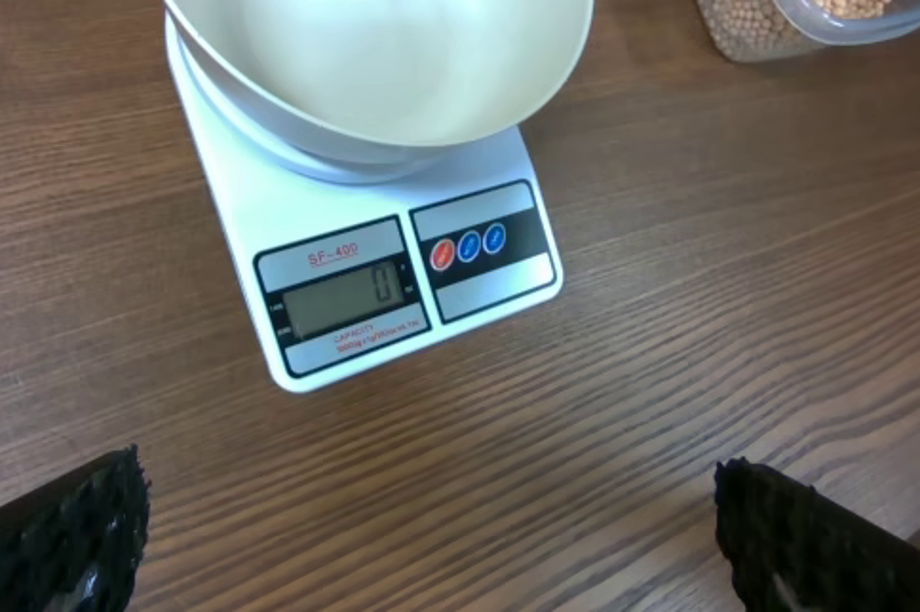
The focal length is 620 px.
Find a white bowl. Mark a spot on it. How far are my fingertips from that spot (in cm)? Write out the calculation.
Where the fingertips would meet: at (440, 489), depth ≈ 9.5 cm
White bowl: at (388, 38), depth ≈ 27.8 cm
Forward = object depth - fingertip depth = 27.8 - 9.5 = 18.3 cm
Right of the fingertips ≈ -2.5 cm
Down from the fingertips ≈ -13.9 cm
Straight-line distance = √(forward² + right² + down²) = √(18.3² + (-2.5)² + (-13.9)²) = 23.1 cm
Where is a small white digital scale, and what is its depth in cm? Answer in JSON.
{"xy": [383, 267], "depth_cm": 27.7}
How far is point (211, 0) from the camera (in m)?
0.240
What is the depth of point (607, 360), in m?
0.333
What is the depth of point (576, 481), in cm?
31.5
